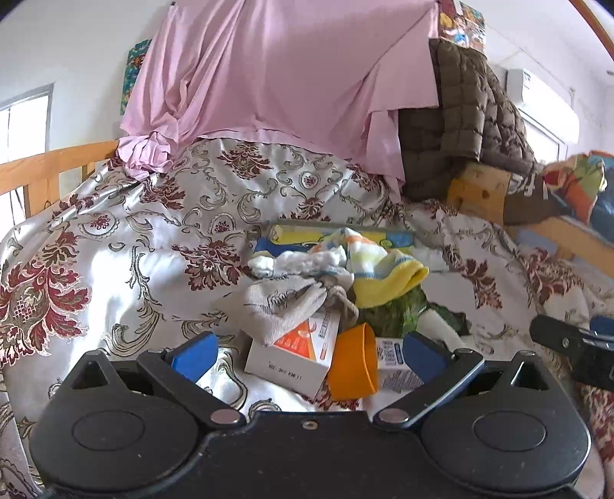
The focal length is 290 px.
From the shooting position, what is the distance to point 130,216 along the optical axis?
0.40 m

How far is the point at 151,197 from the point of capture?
21.58 inches

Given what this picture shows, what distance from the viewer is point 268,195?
26.85 inches

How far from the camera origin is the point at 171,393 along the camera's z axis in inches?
2.57

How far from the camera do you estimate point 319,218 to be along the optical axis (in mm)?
693

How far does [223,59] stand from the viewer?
2.862ft

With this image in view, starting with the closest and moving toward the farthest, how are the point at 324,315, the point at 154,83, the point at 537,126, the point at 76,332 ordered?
the point at 76,332
the point at 324,315
the point at 154,83
the point at 537,126

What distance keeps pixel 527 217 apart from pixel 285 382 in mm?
628

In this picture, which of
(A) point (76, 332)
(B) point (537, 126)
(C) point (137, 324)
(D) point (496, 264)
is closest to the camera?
(A) point (76, 332)

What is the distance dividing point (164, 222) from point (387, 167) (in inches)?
26.54

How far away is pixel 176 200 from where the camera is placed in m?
0.59

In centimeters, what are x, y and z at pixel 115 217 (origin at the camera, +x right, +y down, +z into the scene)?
(-30.3, -7.3, 36.7)

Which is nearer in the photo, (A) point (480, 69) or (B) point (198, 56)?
(A) point (480, 69)

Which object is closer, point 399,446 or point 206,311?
point 399,446

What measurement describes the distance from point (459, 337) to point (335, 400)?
0.15 m

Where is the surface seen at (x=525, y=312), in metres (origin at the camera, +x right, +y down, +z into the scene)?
(0.358, 0.079, 0.375)

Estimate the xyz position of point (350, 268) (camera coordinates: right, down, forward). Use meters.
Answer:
(0.046, 0.004, 0.326)

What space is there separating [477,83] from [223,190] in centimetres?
82.8

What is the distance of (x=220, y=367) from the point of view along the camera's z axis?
0.23 m

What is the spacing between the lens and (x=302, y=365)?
241 millimetres

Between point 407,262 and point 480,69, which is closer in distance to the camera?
point 407,262

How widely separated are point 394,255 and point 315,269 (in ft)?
0.34

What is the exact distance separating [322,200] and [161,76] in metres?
0.88
